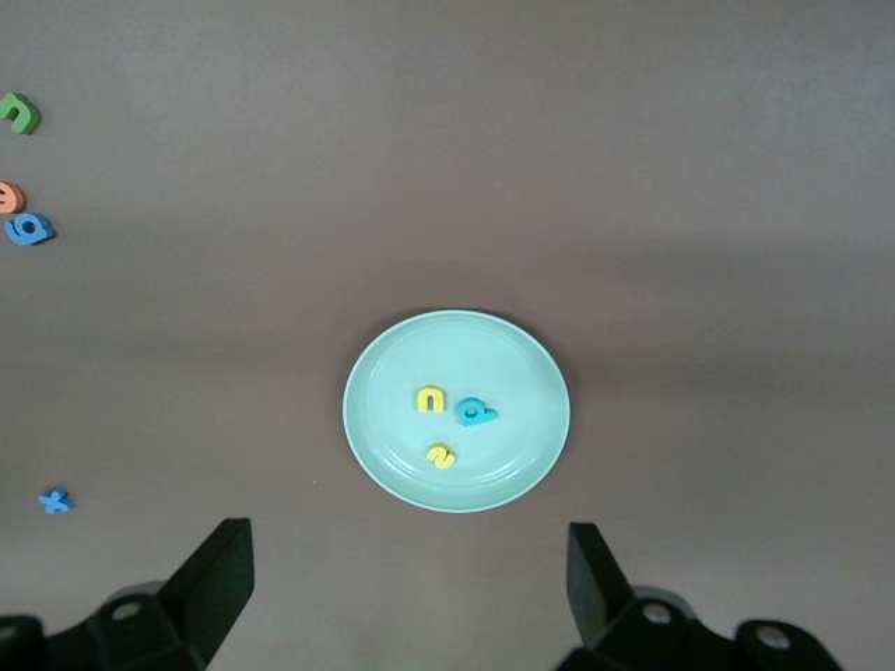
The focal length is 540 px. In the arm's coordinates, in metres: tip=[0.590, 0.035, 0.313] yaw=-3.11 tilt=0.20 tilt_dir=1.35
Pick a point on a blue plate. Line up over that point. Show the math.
Blue plate: pixel (464, 352)
Going straight down, the gripper lands at: (452, 295)
Error right in the image ~ 0.010 m
Error up in the image ~ -0.050 m
Image right, in the arm's axes = (cos(yaw), sin(yaw)) = (cos(-3.11), sin(-3.11)) = (-1.000, -0.032)
Image up, in the arm's axes = (-sin(yaw), cos(yaw)) = (0.032, -1.000)
Move = error right * image right + error up * image up = 0.010 * (-1.000, -0.032) + (-0.050) * (0.032, -1.000) = (-0.012, 0.050) m
Target = tip + move = (0.590, 0.035) + (-0.012, 0.050) = (0.578, 0.085) m
Distance to move = sqrt((-0.012)**2 + 0.050**2) = 0.051 m
Lined up before moving (within 0.02 m)? 0.051 >= 0.02, so no
